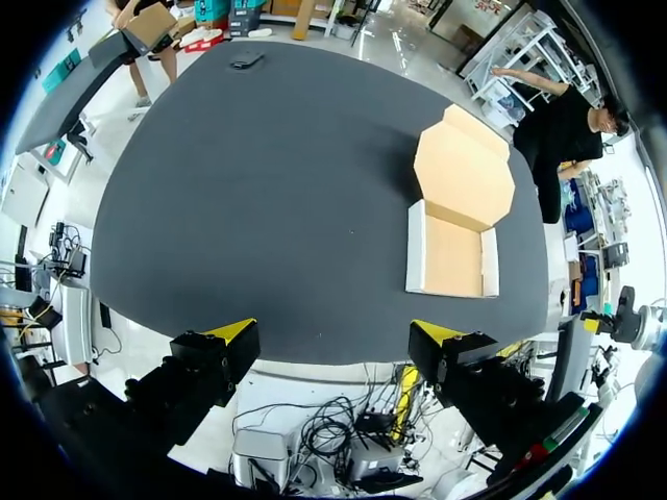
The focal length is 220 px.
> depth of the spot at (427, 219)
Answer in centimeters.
approx. 35.9 cm
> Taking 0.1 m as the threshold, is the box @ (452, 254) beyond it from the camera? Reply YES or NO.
YES
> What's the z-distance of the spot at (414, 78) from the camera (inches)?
approx. 69.4 in
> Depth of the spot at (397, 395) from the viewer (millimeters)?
approx. 929 mm
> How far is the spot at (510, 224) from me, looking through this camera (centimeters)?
approx. 44.2 cm
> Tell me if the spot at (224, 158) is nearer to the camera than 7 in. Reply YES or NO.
NO
